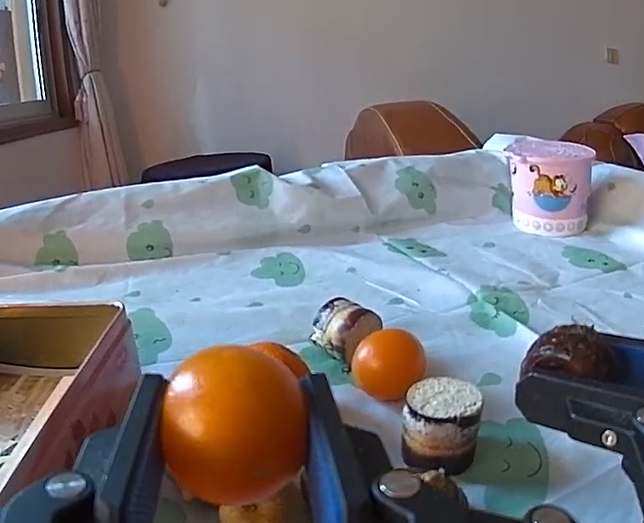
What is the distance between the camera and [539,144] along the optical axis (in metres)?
0.524

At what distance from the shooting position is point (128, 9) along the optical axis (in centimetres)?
232.8

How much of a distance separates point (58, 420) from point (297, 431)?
11.2 cm

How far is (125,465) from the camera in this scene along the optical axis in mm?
79

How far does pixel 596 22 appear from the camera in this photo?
236.2cm

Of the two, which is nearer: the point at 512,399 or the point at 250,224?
the point at 512,399

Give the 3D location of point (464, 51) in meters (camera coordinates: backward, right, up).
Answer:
(-2.436, 0.780, 1.082)

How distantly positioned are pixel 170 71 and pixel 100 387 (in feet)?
8.471

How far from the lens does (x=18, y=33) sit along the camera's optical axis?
73.79 inches

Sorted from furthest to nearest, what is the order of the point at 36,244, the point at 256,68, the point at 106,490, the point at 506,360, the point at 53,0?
the point at 256,68
the point at 53,0
the point at 36,244
the point at 506,360
the point at 106,490

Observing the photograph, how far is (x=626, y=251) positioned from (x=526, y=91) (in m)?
2.410

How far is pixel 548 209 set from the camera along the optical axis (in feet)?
1.572

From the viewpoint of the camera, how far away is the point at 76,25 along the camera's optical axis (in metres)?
1.994

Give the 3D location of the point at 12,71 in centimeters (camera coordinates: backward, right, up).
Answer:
(-183.4, -133.9, 86.2)

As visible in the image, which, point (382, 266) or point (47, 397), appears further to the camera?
point (382, 266)

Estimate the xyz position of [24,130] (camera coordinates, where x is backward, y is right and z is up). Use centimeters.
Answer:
(-176.7, -119.3, 54.7)

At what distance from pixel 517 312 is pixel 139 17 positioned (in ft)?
8.675

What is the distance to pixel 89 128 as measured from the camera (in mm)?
2191

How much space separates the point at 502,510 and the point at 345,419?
0.291 ft

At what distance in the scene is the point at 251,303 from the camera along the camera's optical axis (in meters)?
0.364

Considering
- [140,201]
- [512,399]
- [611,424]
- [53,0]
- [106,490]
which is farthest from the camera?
[53,0]

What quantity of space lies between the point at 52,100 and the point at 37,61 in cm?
20.4

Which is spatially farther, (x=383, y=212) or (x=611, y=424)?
(x=383, y=212)
